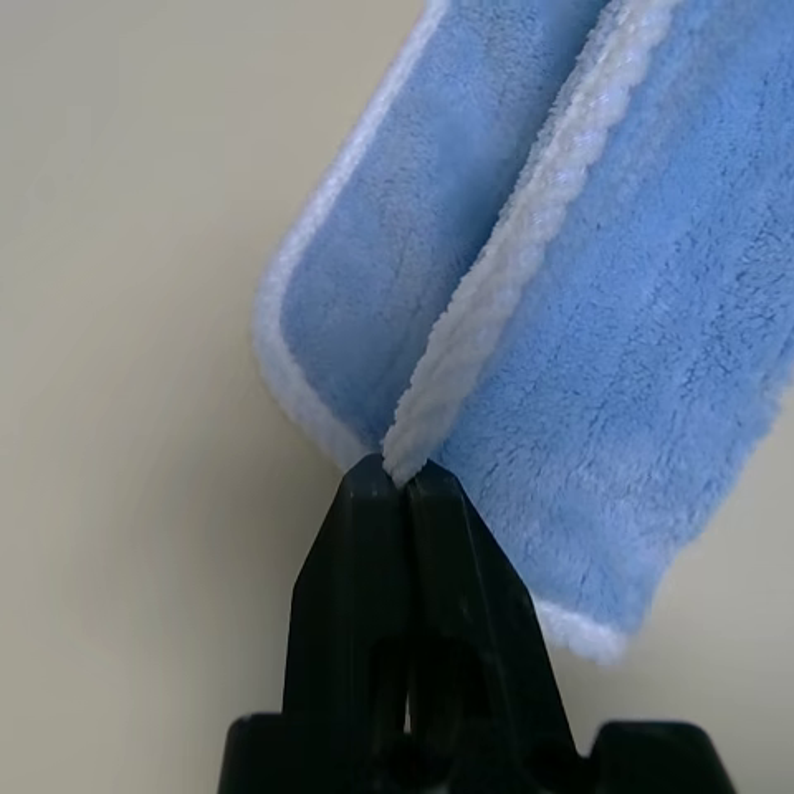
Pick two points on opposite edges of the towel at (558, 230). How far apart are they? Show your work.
Actual size ≈ 10.9 cm
Endpoints: (364, 112), (791, 373)
Size in pixels = √((791 - 364)² + (373 - 112)²) = 500 px
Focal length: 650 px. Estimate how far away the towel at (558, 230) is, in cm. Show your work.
Distance = focal length × actual size / size in pixels = 650 × 10.9 / 500 = 14.2 cm
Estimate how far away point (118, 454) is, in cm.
19.0
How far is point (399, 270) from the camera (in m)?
0.144
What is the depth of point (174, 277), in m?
0.192
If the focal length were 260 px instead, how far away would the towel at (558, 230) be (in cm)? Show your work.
Distance = focal length × actual size / size in pixels = 260 × 10.9 / 500 = 5.7 cm
